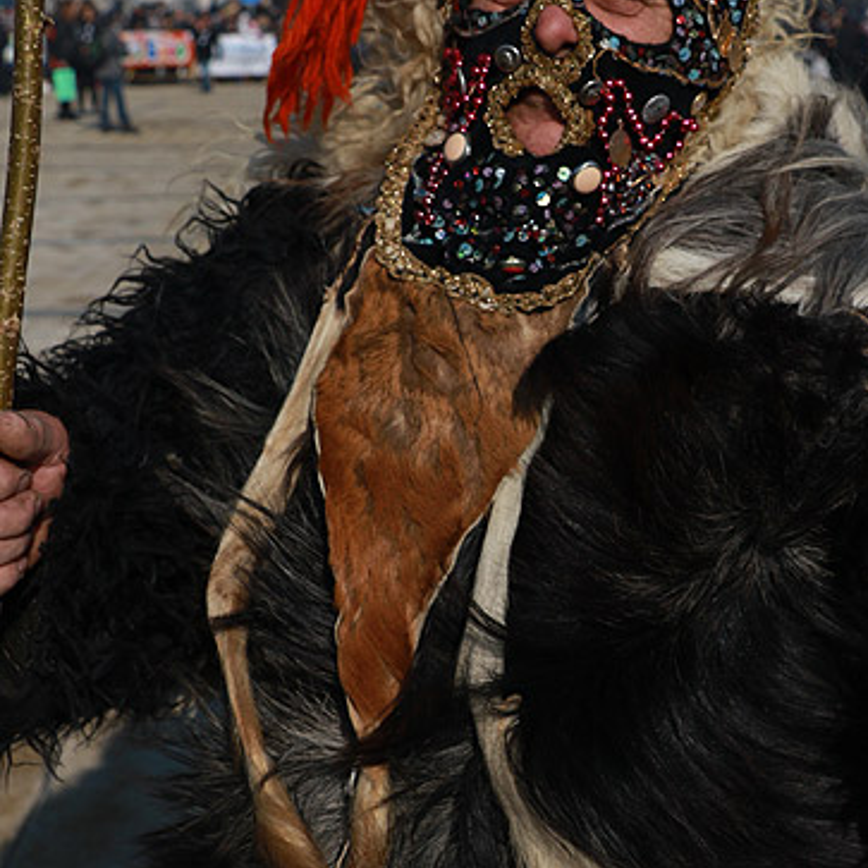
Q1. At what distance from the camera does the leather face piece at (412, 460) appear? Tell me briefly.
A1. The leather face piece at (412, 460) is at a depth of 1150 millimeters.

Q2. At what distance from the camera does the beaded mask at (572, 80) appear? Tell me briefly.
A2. The beaded mask at (572, 80) is at a depth of 1184 millimeters.

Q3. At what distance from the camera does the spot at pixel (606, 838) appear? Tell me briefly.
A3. The spot at pixel (606, 838) is at a depth of 1097 millimeters.

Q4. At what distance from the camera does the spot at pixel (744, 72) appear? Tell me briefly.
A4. The spot at pixel (744, 72) is at a depth of 1226 millimeters.

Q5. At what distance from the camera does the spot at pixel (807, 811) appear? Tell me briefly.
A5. The spot at pixel (807, 811) is at a depth of 1110 millimeters.

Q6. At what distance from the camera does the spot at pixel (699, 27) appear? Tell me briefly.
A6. The spot at pixel (699, 27) is at a depth of 1201 millimeters.

